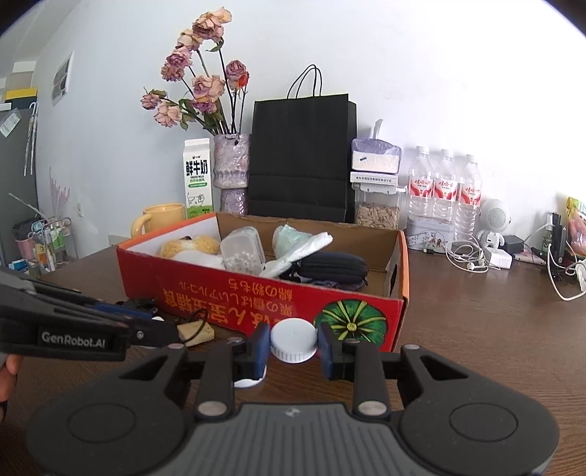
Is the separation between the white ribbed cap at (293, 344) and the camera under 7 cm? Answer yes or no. No.
